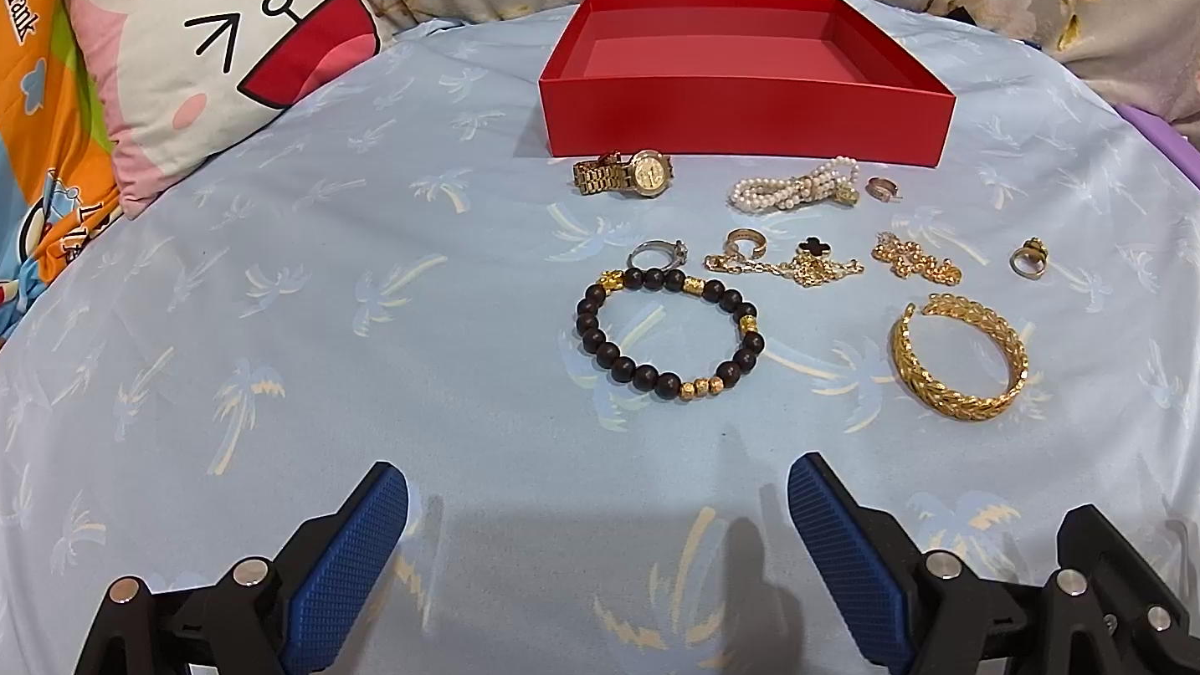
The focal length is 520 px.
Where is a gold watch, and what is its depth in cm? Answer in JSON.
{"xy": [646, 171], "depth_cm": 24.2}
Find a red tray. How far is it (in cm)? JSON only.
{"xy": [771, 95], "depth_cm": 24.2}
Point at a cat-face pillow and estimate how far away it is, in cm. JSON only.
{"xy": [214, 24], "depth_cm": 34.3}
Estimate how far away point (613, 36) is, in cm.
43.8
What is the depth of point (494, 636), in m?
0.112
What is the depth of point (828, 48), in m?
0.396
